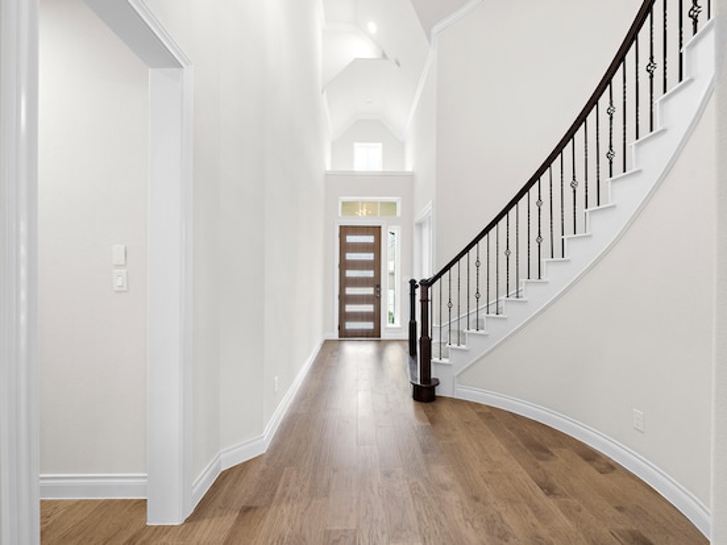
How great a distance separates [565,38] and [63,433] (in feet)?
17.6

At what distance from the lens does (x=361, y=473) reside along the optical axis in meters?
2.28

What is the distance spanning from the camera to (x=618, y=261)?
237 cm

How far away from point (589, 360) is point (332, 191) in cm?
533

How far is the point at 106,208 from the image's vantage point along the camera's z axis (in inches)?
79.7

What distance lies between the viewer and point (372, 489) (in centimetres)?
211

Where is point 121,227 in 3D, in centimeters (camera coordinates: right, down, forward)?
(-122, -23, 203)

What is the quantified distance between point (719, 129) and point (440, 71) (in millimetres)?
4423

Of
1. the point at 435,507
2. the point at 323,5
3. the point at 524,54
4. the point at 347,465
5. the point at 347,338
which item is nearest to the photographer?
the point at 435,507

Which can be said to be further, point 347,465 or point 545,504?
point 347,465

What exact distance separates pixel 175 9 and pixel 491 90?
3716 millimetres

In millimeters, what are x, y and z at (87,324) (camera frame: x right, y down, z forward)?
(-1404, 265, 2041)

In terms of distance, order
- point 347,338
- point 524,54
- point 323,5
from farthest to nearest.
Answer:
point 347,338
point 323,5
point 524,54

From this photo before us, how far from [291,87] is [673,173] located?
10.4 feet

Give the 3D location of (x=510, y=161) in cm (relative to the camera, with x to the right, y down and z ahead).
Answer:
(167, -127, 447)

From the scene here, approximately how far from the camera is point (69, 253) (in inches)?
80.3

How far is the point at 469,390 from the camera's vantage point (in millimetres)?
3558

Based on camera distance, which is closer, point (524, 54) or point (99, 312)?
point (99, 312)

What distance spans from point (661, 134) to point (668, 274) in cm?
74

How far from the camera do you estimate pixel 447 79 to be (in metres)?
4.74

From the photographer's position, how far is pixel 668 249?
2.00m

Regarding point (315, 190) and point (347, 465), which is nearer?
point (347, 465)

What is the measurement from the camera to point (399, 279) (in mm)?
7111
